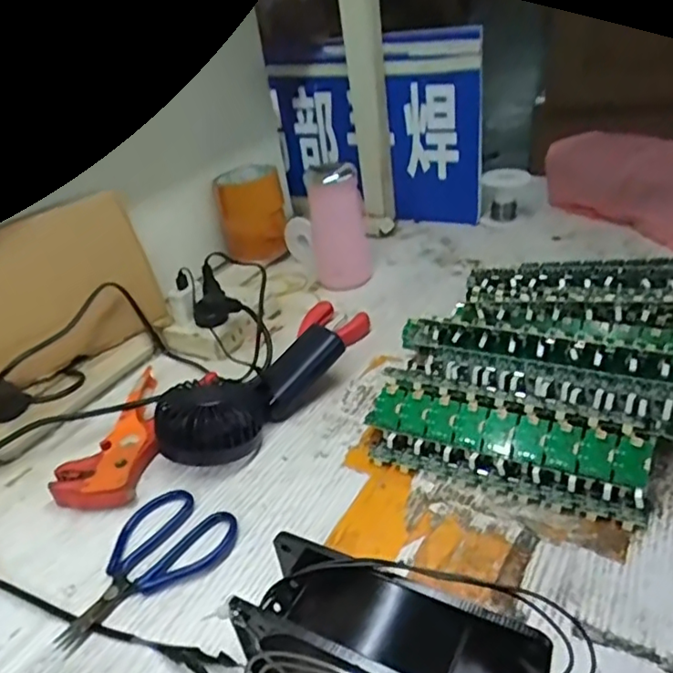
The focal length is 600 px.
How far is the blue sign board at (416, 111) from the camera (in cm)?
83.7
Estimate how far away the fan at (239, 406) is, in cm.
52.8
